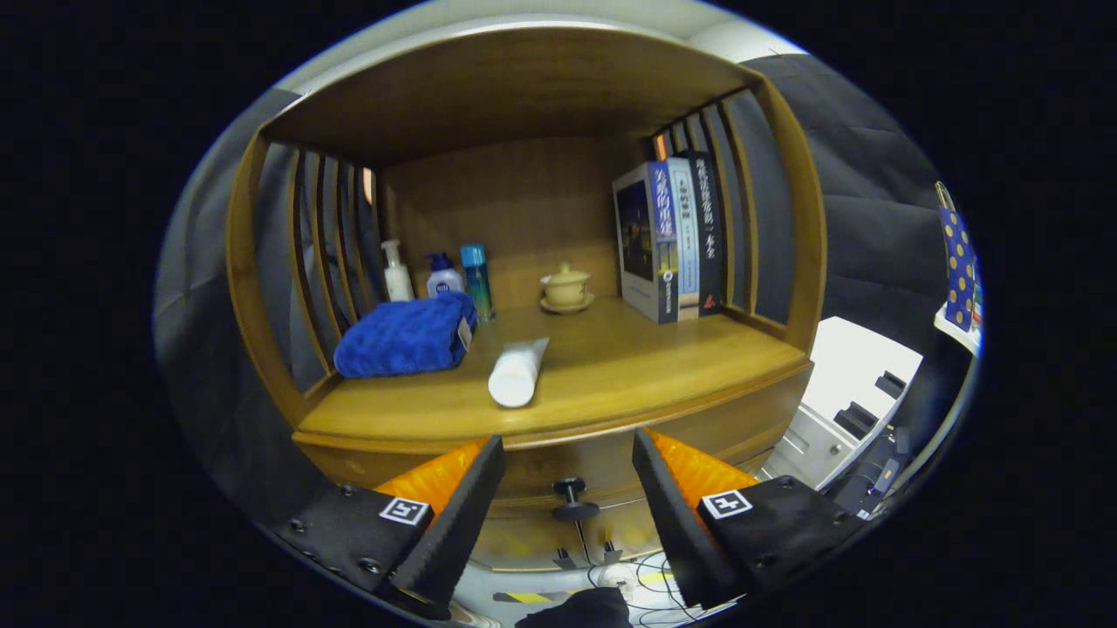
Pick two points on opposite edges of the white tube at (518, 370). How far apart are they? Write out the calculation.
Real span ~ 3.9 cm
Edge pixels: (495, 364), (538, 376)
Span in the image = sqrt((538 - 495)**2 + (376 - 364)**2) = 45 px
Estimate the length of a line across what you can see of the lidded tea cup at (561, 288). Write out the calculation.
Real span ~ 7.5 cm
Edge pixels: (543, 288), (587, 288)
Span in the image = 587 - 543 = 44 px
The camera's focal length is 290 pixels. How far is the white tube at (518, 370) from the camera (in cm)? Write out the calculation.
Distance from the camera = focal length * real span / span in the image = 290 * 3.9 / 45 = 25.1 cm
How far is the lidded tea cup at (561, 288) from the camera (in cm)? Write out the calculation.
Distance from the camera = focal length * real span / span in the image = 290 * 7.5 / 44 = 49.4 cm
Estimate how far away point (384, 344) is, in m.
0.302
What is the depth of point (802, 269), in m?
0.224
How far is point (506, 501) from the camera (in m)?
0.226
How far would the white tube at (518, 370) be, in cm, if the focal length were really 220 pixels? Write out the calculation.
Distance from the camera = focal length * real span / span in the image = 220 * 3.9 / 45 = 19.1 cm
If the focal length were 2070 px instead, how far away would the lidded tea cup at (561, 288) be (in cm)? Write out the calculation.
Distance from the camera = focal length * real span / span in the image = 2070 * 7.5 / 44 = 352.8 cm
